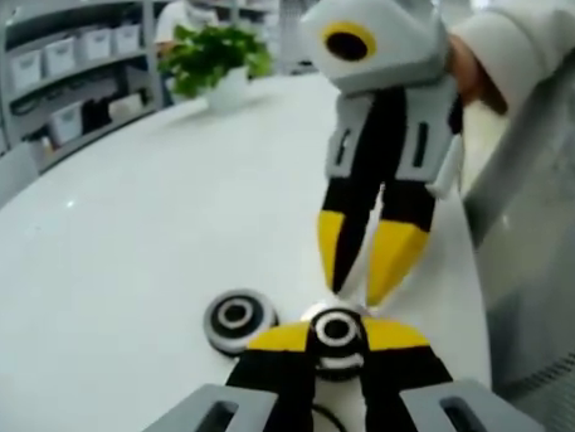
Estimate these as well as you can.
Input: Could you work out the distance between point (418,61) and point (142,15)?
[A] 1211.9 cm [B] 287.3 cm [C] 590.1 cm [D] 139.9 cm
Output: [B]
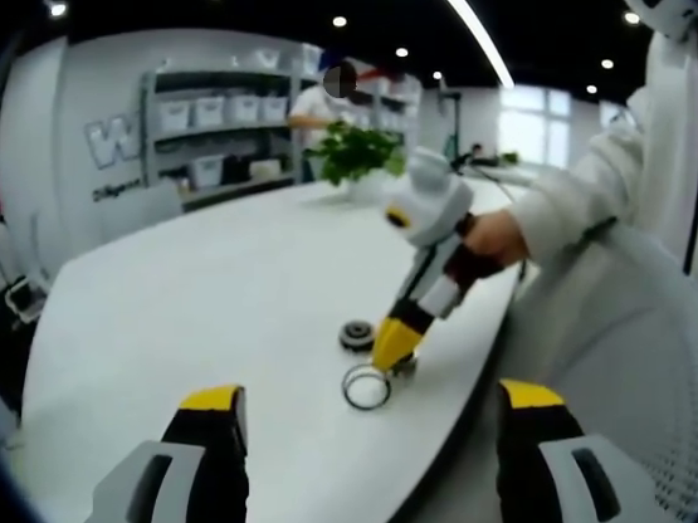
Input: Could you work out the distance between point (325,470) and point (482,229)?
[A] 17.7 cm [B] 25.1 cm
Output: [B]
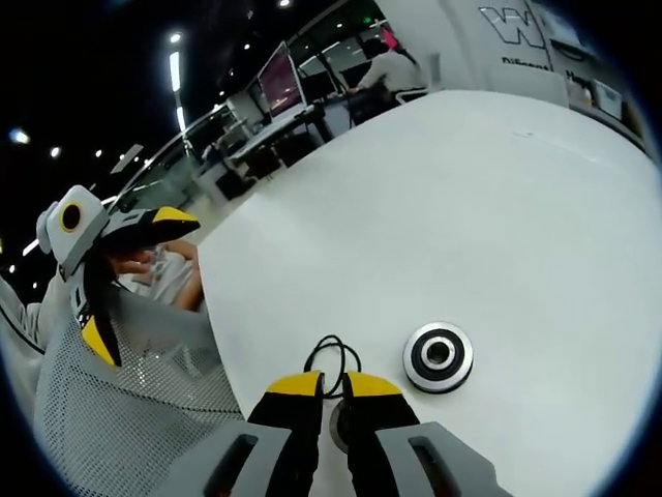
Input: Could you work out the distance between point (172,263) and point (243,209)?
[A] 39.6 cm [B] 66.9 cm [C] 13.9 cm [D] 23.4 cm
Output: [A]
